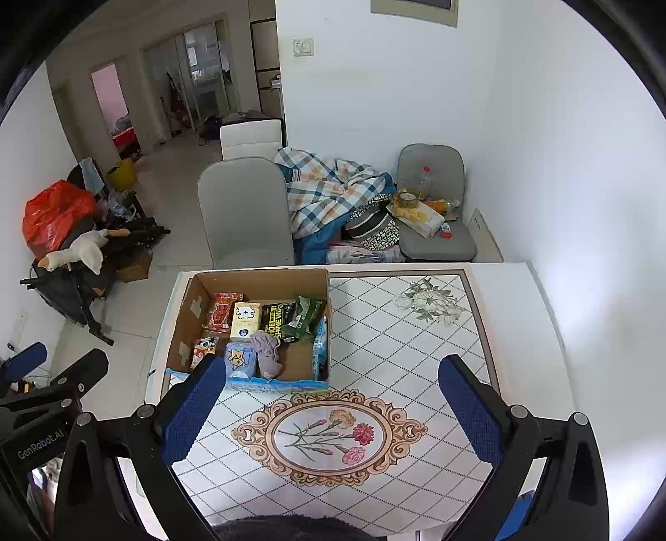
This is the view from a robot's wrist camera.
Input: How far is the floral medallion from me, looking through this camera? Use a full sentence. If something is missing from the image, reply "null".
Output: The distance from the camera to the floral medallion comes out to 43.9 cm.
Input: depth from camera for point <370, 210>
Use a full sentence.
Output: Point <370, 210> is at a depth of 112.7 cm.
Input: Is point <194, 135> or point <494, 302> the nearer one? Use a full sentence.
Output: Of point <194, 135> and point <494, 302>, the camera is closer to point <494, 302>.
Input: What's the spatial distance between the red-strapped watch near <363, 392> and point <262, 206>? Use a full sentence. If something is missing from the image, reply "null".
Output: null
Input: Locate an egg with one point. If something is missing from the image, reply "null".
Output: null
